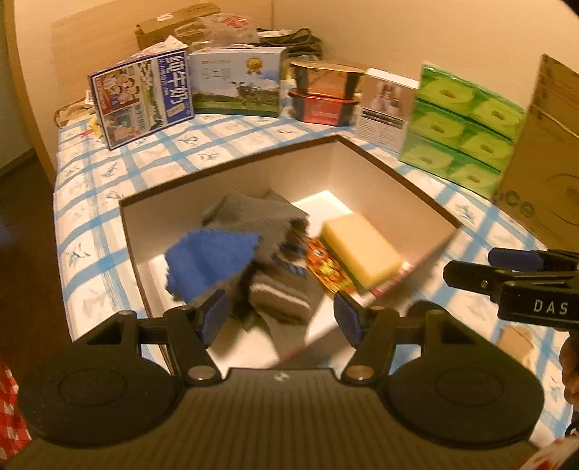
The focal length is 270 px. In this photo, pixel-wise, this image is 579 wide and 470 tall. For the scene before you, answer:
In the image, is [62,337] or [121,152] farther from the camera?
[62,337]

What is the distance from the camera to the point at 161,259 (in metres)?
0.361

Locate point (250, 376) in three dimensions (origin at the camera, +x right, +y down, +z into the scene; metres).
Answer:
(-0.008, 0.036, 0.059)

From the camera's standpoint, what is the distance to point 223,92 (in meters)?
0.705

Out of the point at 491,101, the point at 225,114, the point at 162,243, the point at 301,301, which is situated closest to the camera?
the point at 301,301

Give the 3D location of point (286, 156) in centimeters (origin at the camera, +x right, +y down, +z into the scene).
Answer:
(0.7, -10.6, 38.3)

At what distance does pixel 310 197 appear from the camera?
47.5 centimetres

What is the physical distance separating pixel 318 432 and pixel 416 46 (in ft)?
4.300

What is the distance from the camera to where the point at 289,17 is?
1286mm

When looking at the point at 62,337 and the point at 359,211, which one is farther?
the point at 62,337

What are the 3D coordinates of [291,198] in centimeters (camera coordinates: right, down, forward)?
(1.6, -5.1, 45.0)

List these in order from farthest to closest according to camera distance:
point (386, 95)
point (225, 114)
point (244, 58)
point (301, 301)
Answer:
point (225, 114)
point (244, 58)
point (386, 95)
point (301, 301)

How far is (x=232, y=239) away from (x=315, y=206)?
0.226 metres

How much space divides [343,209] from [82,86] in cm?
135.6

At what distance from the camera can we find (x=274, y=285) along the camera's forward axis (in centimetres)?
26.7

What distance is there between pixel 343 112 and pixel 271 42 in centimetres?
77.9

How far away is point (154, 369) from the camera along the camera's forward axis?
5.7 centimetres

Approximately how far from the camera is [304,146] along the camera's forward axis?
1.282 feet

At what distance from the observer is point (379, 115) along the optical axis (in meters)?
0.593

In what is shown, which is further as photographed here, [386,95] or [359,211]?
[386,95]

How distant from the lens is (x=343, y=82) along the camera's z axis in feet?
2.034

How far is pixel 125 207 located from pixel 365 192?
0.344m

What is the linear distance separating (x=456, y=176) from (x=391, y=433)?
65.6 centimetres
